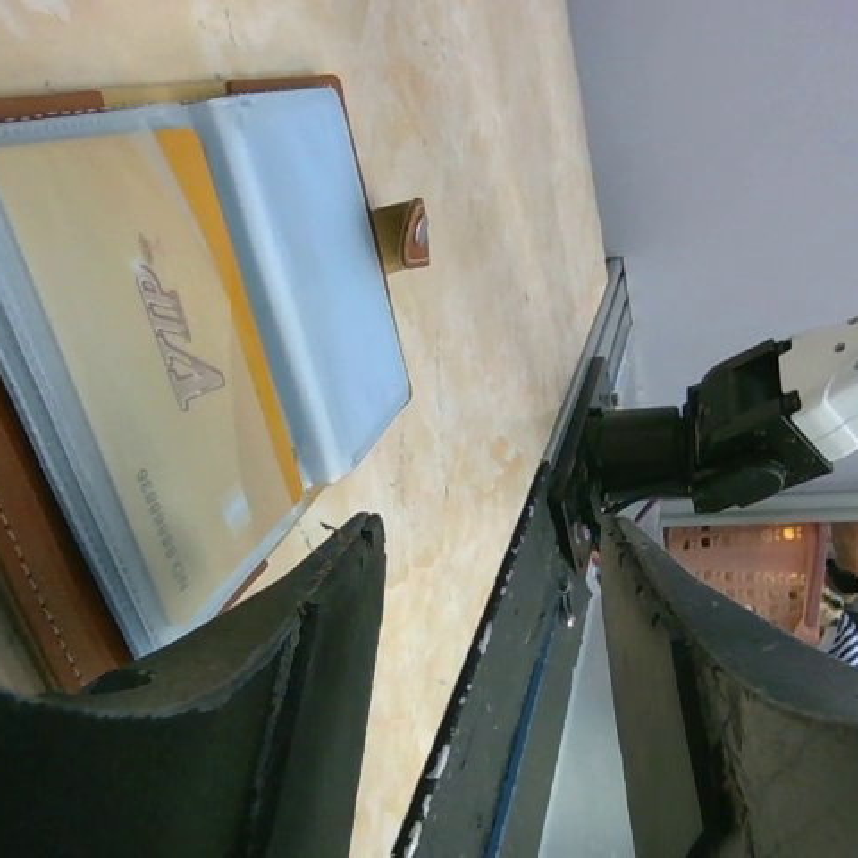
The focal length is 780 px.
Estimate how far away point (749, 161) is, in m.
0.709
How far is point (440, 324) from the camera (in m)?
0.312
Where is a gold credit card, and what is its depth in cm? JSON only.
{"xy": [111, 204], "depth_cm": 13.4}
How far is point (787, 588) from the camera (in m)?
0.904
